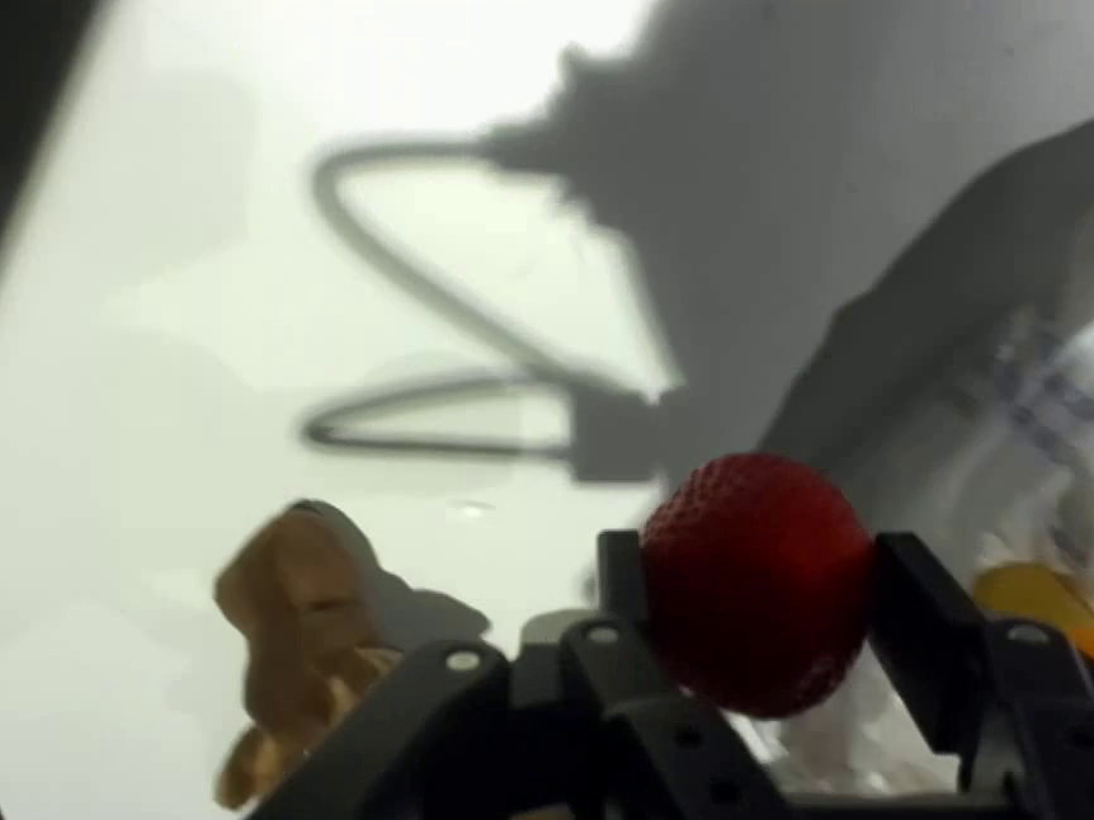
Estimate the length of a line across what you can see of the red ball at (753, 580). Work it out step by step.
True size ~ 4.5 cm
Edge pixels: (744, 714), (763, 453)
Size in pixels = sqrt((763 - 744)**2 + (714 - 453)**2) = 262 px
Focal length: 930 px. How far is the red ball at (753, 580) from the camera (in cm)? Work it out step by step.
Distance from the camera = focal length * true size / size in pixels = 930 * 4.5 / 262 = 16.0 cm
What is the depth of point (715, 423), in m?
0.300
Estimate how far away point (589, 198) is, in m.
0.271
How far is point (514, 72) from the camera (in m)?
0.258
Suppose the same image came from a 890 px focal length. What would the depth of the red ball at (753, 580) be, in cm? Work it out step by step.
Distance from the camera = focal length * true size / size in pixels = 890 * 4.5 / 262 = 15.3 cm
